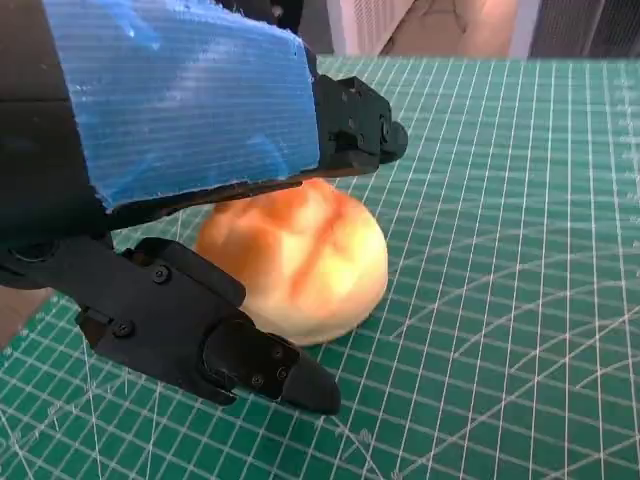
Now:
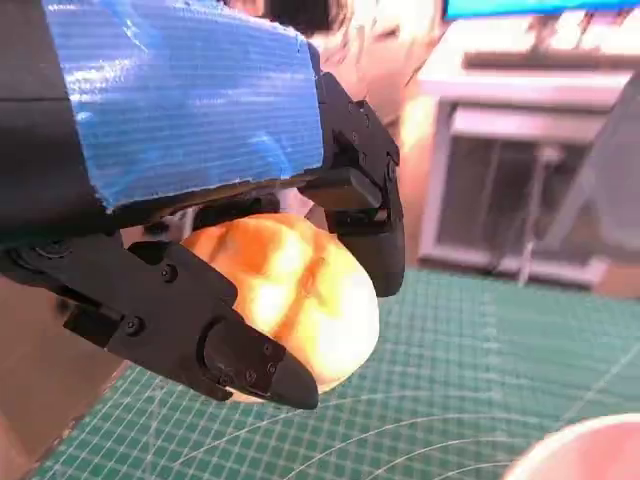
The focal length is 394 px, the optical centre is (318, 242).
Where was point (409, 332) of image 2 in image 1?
[502, 131]
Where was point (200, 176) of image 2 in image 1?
on the gripper
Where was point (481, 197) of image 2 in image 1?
[589, 21]
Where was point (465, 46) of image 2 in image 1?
out of view
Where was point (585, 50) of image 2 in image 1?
out of view
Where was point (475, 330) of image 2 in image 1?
[603, 122]
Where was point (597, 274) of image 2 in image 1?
out of view
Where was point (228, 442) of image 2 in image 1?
hidden
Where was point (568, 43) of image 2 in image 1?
out of view
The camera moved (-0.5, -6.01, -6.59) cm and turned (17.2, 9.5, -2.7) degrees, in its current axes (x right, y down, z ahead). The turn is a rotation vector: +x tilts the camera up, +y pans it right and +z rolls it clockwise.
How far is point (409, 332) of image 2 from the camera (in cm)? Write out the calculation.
In image 1: (502, 131)
Lens distortion: small
Corrected for the turn = (502, 131) rotated by (-17.2, -9.5, 2.7) degrees = (424, 262)
Disparity in y = 262 - 332 = -70 px
Pixels from centre = 262 - 242 = 20 px
Depth = (focal length · move down - pixels from centre · move ahead) / disparity = (394 · (-6.01) - 20 · (-6.59)) / (-70) = (-2367.94 - (-131.8)) / (-70) = -2236.14 / (-70) = 31.9 cm
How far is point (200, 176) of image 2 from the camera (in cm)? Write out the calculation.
In image 1: it moves with the camera, so can't triangulate
Depth ≈ 6.6 cm
